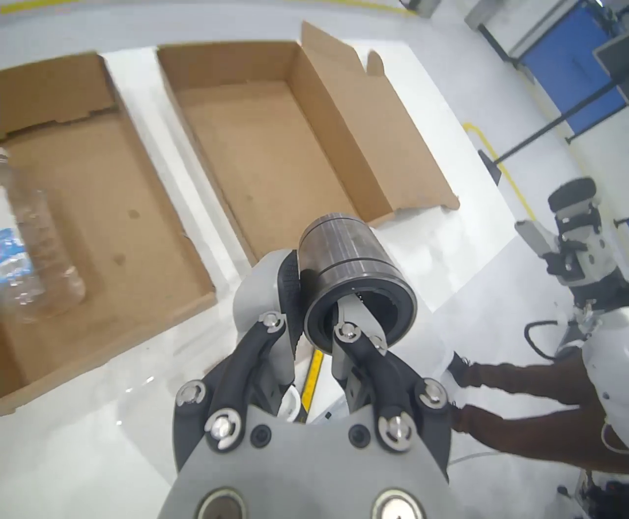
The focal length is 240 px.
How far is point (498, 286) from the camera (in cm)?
159.0
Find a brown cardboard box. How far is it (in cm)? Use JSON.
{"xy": [298, 135], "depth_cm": 39.1}
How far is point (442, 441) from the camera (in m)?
0.062
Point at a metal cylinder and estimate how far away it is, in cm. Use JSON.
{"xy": [341, 256], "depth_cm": 11.9}
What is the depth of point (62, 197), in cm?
25.3
